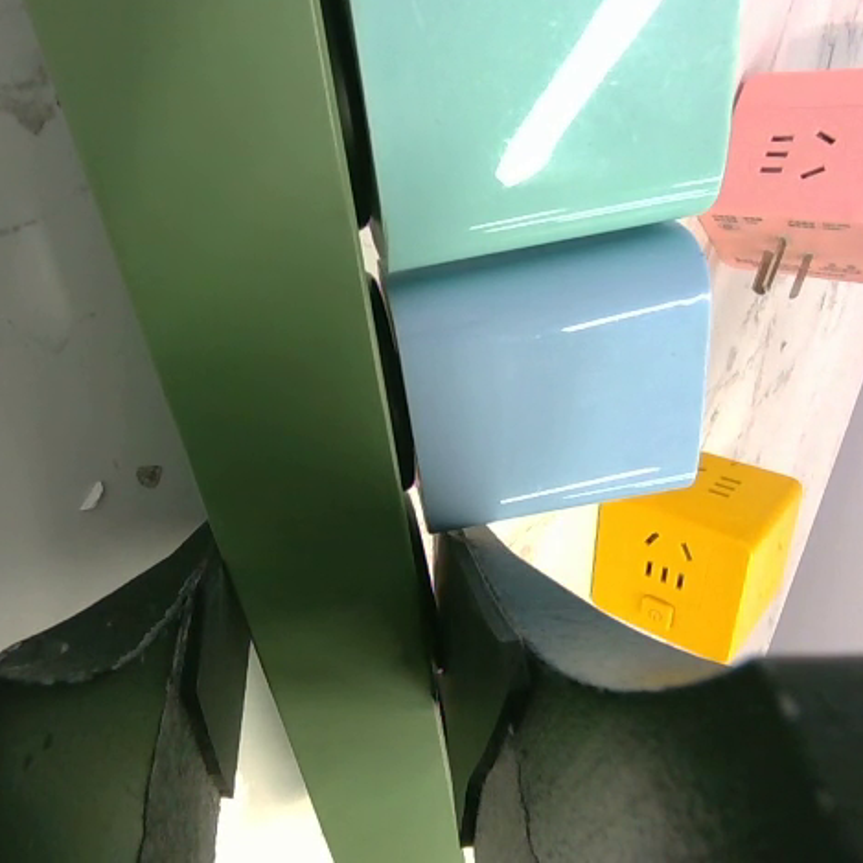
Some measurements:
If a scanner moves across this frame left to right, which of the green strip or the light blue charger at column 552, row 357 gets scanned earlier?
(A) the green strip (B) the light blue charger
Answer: (A) the green strip
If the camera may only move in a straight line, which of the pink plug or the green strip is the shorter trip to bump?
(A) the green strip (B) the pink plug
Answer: (A) the green strip
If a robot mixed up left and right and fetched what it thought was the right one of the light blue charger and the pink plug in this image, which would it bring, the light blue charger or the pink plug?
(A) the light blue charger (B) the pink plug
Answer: (A) the light blue charger
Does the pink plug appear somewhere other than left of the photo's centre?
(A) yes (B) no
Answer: (A) yes
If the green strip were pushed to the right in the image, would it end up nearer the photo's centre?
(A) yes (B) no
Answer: (A) yes
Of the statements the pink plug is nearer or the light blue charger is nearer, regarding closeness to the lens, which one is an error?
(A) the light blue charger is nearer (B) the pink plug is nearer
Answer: (B) the pink plug is nearer
